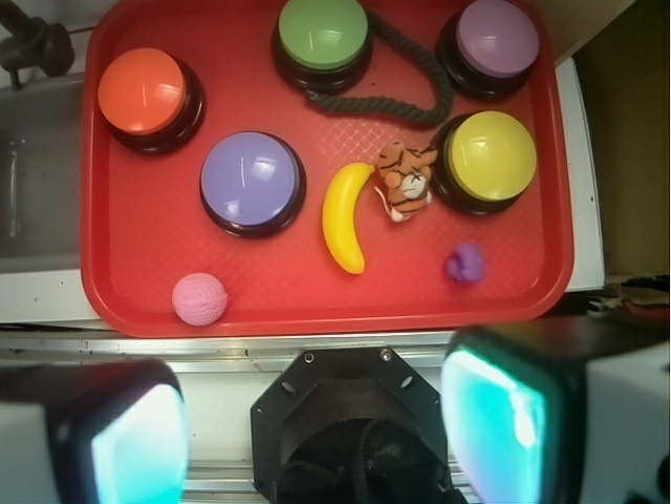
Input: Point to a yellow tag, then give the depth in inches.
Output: Not visible
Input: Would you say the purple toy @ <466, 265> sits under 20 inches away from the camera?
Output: Yep
